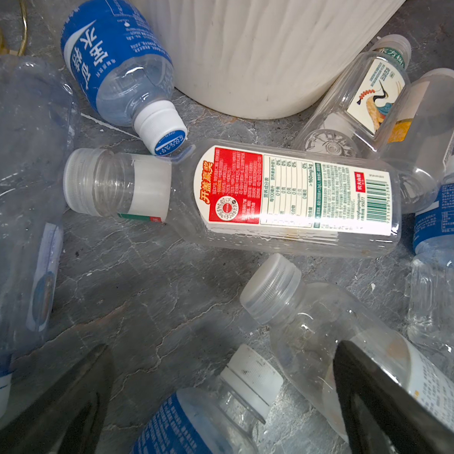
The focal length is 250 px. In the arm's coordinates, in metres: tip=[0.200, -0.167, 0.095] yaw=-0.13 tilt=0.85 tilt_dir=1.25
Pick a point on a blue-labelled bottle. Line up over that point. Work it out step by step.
Blue-labelled bottle: at (118, 62)
Spot straight below the gripper: (197, 342)
Offset right in the image ≈ -0.060 m
Offset up in the image ≈ 0.149 m
Image right, in the arm's axes = (cos(yaw), sin(yaw)) = (cos(-0.13), sin(-0.13)) = (0.992, -0.130)
Image up, in the arm's axes = (-sin(yaw), cos(yaw)) = (0.130, 0.992)
Move = offset right × image right + offset up × image up = -0.060 × (0.992, -0.130) + 0.149 × (0.130, 0.992) = (-0.040, 0.156) m
New position = tip + move = (0.200, -0.167) + (-0.040, 0.156) = (0.160, -0.011) m
Distance to move = √((-0.040)² + 0.156²) = 0.161 m
Lined up to begin with (within 0.02 m)? 0.161 ≥ 0.02, so no
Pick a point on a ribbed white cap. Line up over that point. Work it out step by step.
Ribbed white cap: at (249, 374)
Spot straight below the gripper: (197, 342)
Offset right in the image ≈ 0.024 m
Offset up in the image ≈ -0.012 m
Image right, in the arm's axes = (cos(yaw), sin(yaw)) = (cos(-0.13), sin(-0.13)) = (0.992, -0.130)
Image up, in the arm's axes = (-sin(yaw), cos(yaw)) = (0.130, 0.992)
Move = offset right × image right + offset up × image up = 0.024 × (0.992, -0.130) + (-0.012) × (0.130, 0.992) = (0.022, -0.015) m
New position = tip + move = (0.200, -0.167) + (0.022, -0.015) = (0.222, -0.182) m
Distance to move = √(0.022² + (-0.015)²) = 0.027 m
Lined up to begin with (within 0.02 m)? 0.027 ≥ 0.02, so no
